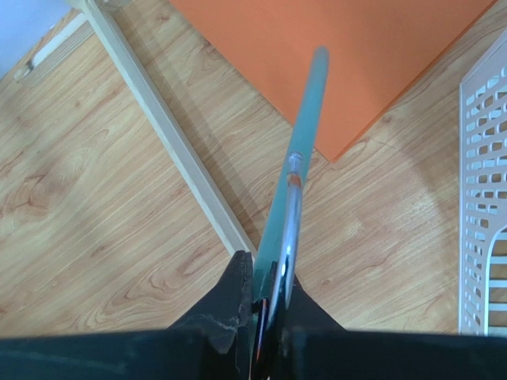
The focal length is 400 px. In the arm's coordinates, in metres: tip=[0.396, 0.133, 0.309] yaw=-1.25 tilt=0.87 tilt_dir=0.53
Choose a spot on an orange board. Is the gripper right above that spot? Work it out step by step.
Orange board: at (385, 36)
Spot straight below the gripper: (335, 228)
Error right in the image ≈ 0.050 m
Error up in the image ≈ 0.190 m
Image right, in the arm's axes = (cos(yaw), sin(yaw)) = (cos(-1.25), sin(-1.25)) = (0.315, -0.949)
Image up, in the arm's axes = (-sin(yaw), cos(yaw)) = (0.949, 0.315)
Move = error right · image right + error up · image up = 0.050 · (0.315, -0.949) + 0.190 · (0.949, 0.315) = (0.196, 0.012) m
New position = tip + move = (0.396, 0.133) + (0.196, 0.012) = (0.592, 0.145) m
Length of the move = √(0.196² + 0.012²) = 0.196 m
Lined up (within 0.02 m)? 0.196 ≥ 0.02, so no
